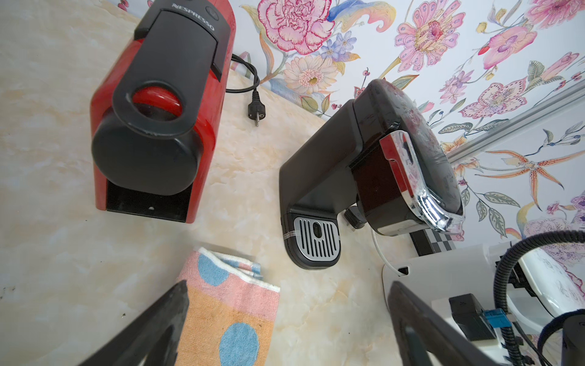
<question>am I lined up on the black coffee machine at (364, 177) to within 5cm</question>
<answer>No</answer>
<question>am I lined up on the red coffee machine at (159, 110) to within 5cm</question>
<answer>No</answer>
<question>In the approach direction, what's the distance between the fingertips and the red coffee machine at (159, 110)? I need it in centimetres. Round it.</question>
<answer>Around 7cm forward.</answer>
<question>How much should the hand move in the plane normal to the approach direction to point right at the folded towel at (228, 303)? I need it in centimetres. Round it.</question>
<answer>The in-plane displacement from the gripper axis to the folded towel at (228, 303) amounts to 7cm to the left and 13cm down.</answer>
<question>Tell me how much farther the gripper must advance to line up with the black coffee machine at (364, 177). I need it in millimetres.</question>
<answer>Still 166mm.</answer>
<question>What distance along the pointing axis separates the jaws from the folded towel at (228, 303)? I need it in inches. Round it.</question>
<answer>3in more.</answer>
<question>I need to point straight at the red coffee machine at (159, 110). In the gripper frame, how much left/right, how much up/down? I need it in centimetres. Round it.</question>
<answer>To line the gripper up with the red coffee machine at (159, 110) in its own frame, it should move 8cm to the left and 7cm up.</answer>
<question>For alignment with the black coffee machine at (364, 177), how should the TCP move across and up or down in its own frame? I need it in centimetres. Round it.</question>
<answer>It's 9cm to the right and 3cm down in the gripper's frame.</answer>
